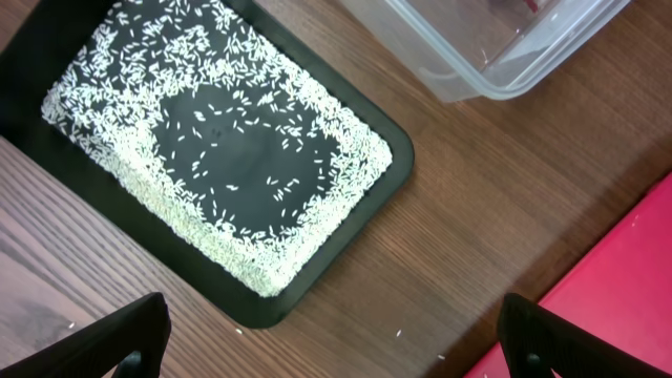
<question>how much do i slide the jaws over and up or down so they're lined up on the black tray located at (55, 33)
Reply in plain English.</question>
<answer>Lining up the fingers on the black tray means moving them 21.1 cm left and 6.6 cm up.</answer>
<question>What's the approach-axis offset to the black tray from the fingertips? Reply in plain English.</question>
<answer>In the gripper's forward direction, the gap from the tips to the black tray measures 20.8 cm.</answer>
